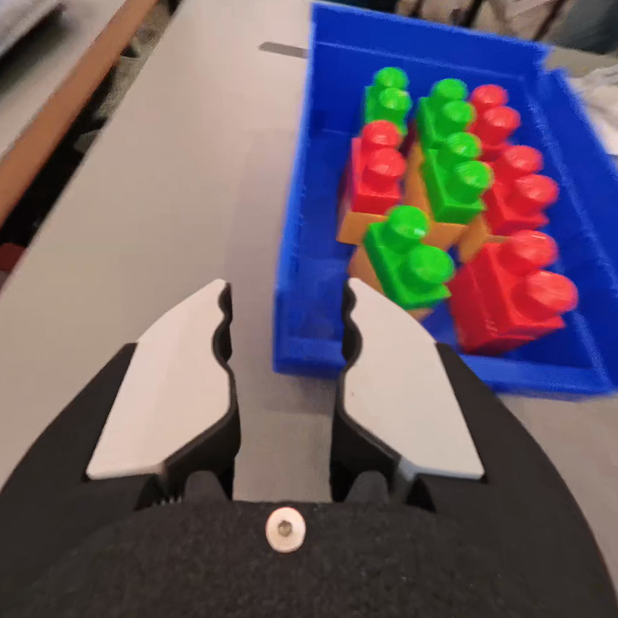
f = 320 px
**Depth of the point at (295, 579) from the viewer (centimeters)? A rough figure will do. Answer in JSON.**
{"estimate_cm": 4}

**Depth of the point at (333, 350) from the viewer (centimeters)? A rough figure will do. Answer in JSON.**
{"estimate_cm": 18}

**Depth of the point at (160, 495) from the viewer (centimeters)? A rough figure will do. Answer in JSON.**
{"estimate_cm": 6}

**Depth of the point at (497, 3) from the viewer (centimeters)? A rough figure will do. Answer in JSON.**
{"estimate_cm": 238}

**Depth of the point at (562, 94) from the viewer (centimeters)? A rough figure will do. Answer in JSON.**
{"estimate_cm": 26}

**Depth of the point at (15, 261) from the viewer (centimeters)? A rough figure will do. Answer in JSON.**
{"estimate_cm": 28}

